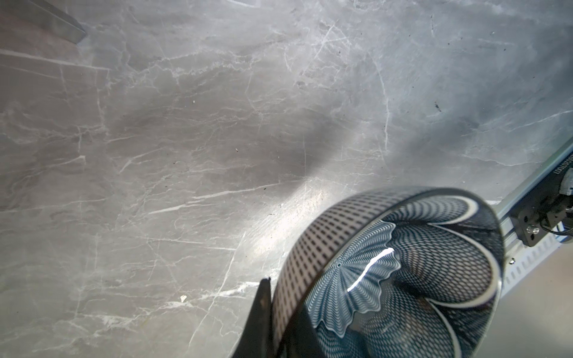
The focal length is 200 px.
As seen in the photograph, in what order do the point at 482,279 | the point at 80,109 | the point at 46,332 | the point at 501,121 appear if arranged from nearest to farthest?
the point at 482,279 → the point at 80,109 → the point at 46,332 → the point at 501,121

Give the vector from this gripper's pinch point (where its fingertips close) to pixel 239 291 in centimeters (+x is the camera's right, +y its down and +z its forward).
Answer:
(-4.4, 6.7, 12.4)

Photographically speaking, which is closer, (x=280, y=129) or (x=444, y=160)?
(x=280, y=129)

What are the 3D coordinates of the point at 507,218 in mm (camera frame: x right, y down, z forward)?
(320, 56, 282)

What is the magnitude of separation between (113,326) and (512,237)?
0.515 metres

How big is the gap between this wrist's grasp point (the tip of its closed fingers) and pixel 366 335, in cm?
6.9

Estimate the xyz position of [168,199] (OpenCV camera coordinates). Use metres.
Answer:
(-0.103, 0.020, 0.186)

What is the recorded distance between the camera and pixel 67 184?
16.7cm

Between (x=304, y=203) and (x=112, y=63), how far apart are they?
0.200m

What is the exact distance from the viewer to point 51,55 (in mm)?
149

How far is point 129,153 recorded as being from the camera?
0.172 metres

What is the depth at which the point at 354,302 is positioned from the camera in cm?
12.6

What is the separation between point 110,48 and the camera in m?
0.155

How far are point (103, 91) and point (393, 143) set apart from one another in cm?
27.4

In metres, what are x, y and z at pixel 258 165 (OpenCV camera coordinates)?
(-0.021, -0.010, 0.196)

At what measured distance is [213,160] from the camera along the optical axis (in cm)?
18.7

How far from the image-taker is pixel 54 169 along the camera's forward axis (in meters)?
0.164

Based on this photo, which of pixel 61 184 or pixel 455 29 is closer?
pixel 61 184

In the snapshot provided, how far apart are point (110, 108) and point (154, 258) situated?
5.15 inches

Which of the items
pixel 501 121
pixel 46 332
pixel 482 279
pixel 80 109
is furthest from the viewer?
pixel 501 121

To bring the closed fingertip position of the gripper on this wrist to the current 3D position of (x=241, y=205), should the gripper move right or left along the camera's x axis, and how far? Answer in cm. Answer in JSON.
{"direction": "left", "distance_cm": 3.9}

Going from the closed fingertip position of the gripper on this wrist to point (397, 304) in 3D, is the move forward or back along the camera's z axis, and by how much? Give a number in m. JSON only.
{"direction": "forward", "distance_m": 0.027}

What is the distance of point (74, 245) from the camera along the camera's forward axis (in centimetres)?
17.8

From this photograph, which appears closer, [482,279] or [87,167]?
[482,279]

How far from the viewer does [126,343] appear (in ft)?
0.674

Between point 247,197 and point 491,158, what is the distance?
0.309m

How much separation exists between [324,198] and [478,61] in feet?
0.734
